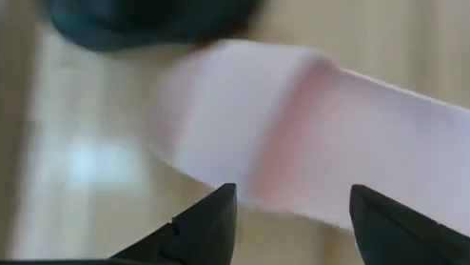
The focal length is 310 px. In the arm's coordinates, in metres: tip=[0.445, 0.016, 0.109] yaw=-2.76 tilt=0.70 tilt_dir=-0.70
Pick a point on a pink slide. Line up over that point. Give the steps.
Pink slide: at (275, 122)
Going straight down, the gripper lands at: (337, 208)
Gap right in the image ≈ -0.035 m
Gap up in the image ≈ 0.056 m
Image right, in the arm's axes = (cos(yaw), sin(yaw)) = (cos(-2.76), sin(-2.76)) = (-0.928, -0.372)
Image up, in the arm's axes = (-sin(yaw), cos(yaw)) = (0.372, -0.928)
Move = gap right × image right + gap up × image up = -0.035 × (-0.928, -0.372) + 0.056 × (0.372, -0.928) = (0.053, -0.039) m
Target = tip + move = (0.445, 0.016) + (0.053, -0.039) = (0.498, -0.023) m
Length of the move = √(0.053² + (-0.039)²) = 0.066 m
Lined up before the move (within 0.02 m)? 0.066 ≥ 0.02, so no
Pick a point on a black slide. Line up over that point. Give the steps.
Black slide: at (118, 8)
Going straight down, the gripper lands at: (337, 208)
Gap right in the image ≈ -0.167 m
Gap up in the image ≈ 0.168 m
Image right, in the arm's axes = (cos(yaw), sin(yaw)) = (cos(-2.76), sin(-2.76)) = (-0.928, -0.372)
Image up, in the arm's axes = (-sin(yaw), cos(yaw)) = (0.372, -0.928)
Move = gap right × image right + gap up × image up = -0.167 × (-0.928, -0.372) + 0.168 × (0.372, -0.928) = (0.217, -0.094) m
Target = tip + move = (0.445, 0.016) + (0.217, -0.094) = (0.662, -0.078) m
Length of the move = √(0.217² + (-0.094)²) = 0.236 m
Lined up before the move (within 0.02 m)? 0.236 ≥ 0.02, so no
